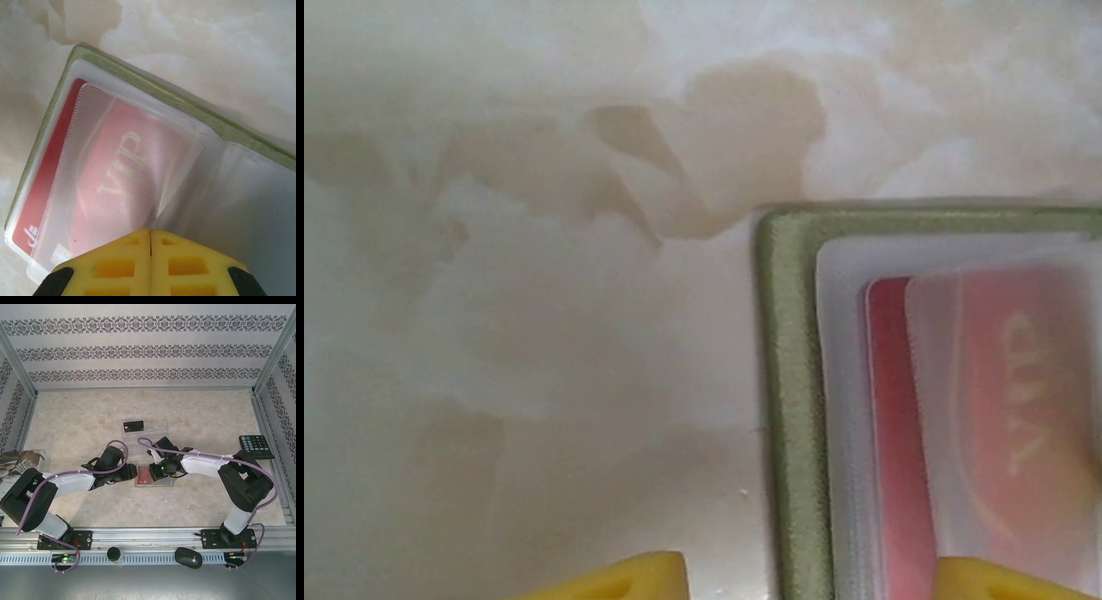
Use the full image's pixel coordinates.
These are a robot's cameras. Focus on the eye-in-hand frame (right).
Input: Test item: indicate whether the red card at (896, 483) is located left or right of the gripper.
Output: right
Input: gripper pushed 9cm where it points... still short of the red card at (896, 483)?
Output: no
